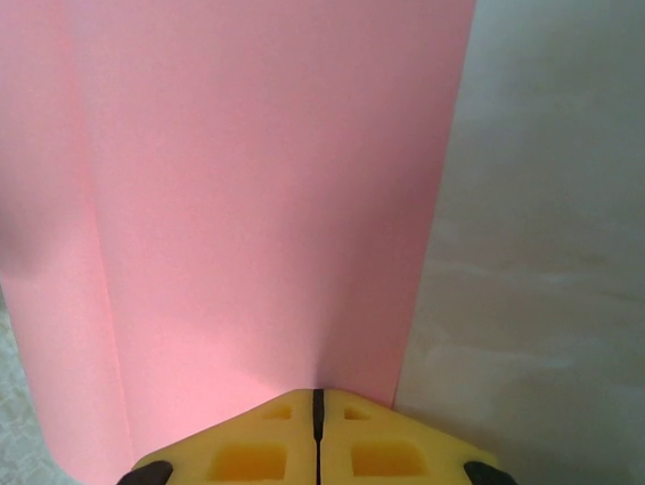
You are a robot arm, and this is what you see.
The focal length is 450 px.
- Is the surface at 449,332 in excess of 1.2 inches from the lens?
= yes
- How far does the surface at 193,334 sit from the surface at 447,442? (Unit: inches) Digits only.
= 2.8
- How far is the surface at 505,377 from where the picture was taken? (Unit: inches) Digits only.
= 2.7
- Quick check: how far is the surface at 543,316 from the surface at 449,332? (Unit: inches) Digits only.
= 0.6
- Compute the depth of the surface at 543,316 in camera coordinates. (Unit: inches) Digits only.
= 2.4
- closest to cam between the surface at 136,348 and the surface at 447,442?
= surface at 447,442
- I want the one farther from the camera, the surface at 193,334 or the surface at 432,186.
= surface at 193,334
